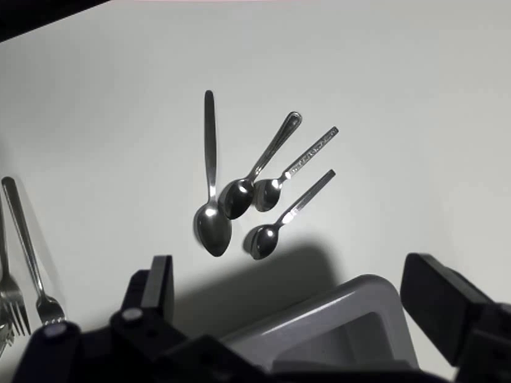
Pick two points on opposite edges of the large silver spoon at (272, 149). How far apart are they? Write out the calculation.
Actual size ≈ 12.7 cm
Endpoints: (224, 212), (300, 115)
Size in pixels = √((300 − 224)² + (212 − 115)²) = 123 px
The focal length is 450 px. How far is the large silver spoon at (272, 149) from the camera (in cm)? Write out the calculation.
Distance from the camera = focal length × actual size ÷ size in pixels = 450 × 12.7 ÷ 123 = 46.5 cm
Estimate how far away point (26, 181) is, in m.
0.435
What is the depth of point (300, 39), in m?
0.454
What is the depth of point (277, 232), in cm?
47.4
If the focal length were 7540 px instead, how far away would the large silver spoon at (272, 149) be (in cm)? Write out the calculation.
Distance from the camera = focal length × actual size ÷ size in pixels = 7540 × 12.7 ÷ 123 = 778.5 cm
